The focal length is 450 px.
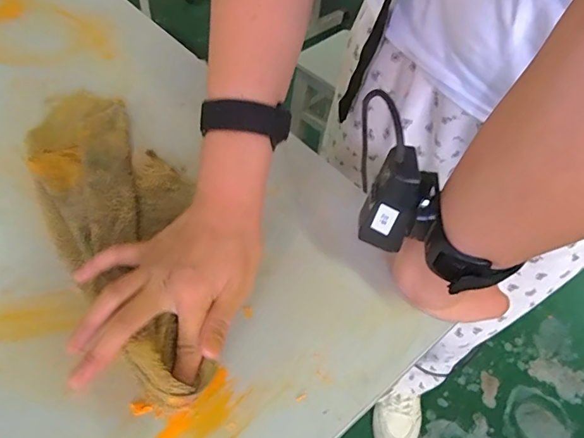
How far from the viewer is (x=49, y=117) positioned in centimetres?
48.2

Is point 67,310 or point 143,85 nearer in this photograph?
point 67,310

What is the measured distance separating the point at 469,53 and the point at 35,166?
0.390 metres

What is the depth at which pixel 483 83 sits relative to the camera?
1.189 ft

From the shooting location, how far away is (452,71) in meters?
0.384

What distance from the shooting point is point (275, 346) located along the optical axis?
0.337 metres

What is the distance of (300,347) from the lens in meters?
0.339

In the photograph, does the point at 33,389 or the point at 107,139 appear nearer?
the point at 33,389

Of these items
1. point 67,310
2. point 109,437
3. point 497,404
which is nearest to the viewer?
point 109,437

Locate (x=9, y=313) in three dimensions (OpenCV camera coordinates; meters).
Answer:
(-0.209, 0.070, 0.331)

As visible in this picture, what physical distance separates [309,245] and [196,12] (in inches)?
78.36

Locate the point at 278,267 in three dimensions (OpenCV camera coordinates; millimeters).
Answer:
(-11, 41, 376)

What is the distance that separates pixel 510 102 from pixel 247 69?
0.183 meters

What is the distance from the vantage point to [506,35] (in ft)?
1.032

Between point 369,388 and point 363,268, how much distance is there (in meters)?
0.102

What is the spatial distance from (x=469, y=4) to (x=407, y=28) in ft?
0.258

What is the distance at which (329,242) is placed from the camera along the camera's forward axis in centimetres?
39.3

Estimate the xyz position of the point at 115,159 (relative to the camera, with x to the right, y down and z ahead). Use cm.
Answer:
(-16.8, -5.7, 42.5)

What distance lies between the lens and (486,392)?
108.1cm

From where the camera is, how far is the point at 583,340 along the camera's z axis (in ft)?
3.848

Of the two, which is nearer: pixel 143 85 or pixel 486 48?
pixel 486 48

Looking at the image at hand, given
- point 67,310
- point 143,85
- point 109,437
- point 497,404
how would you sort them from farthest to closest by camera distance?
point 497,404
point 143,85
point 67,310
point 109,437

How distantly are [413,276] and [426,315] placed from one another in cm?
4.8
